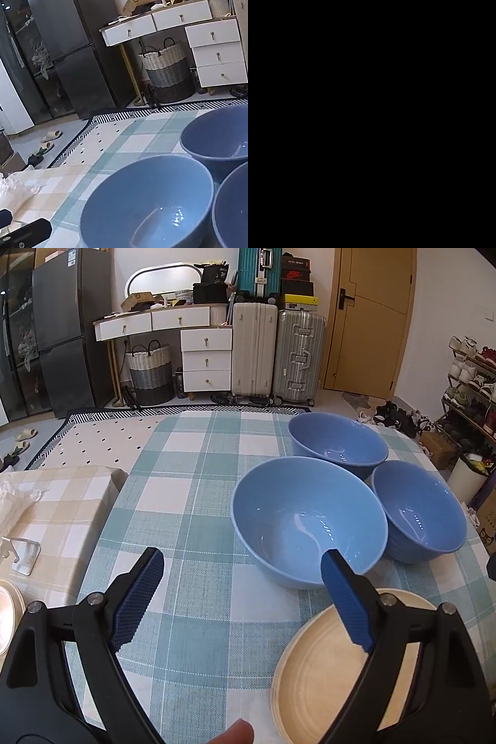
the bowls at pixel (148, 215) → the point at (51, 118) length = 310 centimeters
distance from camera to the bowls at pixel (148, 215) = 38 centimeters
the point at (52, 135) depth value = 275 centimeters
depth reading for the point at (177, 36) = 229 centimeters
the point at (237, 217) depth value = 25 centimeters
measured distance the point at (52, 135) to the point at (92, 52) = 101 centimeters
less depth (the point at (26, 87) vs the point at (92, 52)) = The point at (92, 52)
